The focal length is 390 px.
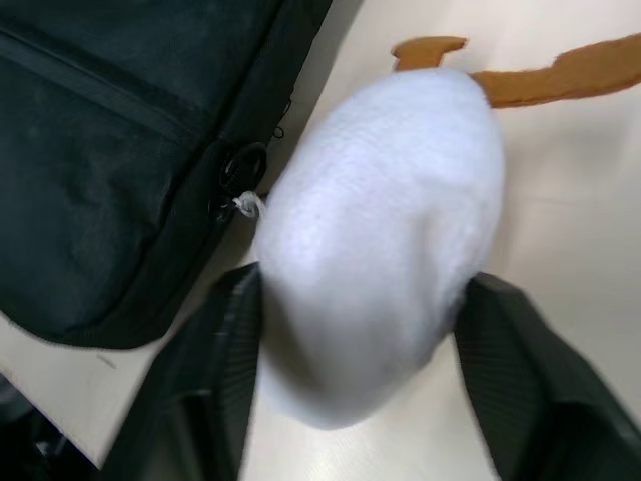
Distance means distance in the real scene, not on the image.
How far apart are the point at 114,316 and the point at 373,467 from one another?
3.42 inches

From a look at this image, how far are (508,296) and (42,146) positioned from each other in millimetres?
143

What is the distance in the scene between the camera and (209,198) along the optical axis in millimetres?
125

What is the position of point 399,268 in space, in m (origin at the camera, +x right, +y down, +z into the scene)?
(0.016, 0.006, 0.079)

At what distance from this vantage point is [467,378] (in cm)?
8.2

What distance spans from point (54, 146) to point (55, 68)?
2.8 cm

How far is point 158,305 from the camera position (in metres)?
0.131

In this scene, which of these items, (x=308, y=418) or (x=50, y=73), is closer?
(x=308, y=418)

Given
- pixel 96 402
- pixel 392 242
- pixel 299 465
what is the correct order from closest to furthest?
pixel 392 242, pixel 299 465, pixel 96 402

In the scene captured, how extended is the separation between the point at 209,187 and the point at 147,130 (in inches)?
0.96

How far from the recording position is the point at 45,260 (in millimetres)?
122

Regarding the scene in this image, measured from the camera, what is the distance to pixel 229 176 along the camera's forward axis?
12.6cm

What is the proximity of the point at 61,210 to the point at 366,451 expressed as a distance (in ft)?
0.381

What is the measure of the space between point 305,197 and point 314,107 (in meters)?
0.094

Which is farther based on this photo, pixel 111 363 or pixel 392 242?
pixel 111 363

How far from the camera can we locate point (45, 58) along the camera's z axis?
133 millimetres

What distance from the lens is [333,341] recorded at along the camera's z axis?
0.082 meters

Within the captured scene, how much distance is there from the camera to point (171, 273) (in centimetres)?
12.8

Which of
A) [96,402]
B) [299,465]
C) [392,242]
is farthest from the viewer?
[96,402]

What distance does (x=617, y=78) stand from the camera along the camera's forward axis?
0.339ft

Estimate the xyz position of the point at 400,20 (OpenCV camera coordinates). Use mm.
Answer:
(32, -87, 157)

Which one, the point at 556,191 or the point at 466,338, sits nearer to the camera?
the point at 466,338

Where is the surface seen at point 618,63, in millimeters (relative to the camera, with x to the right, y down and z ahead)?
(79, -46, 104)
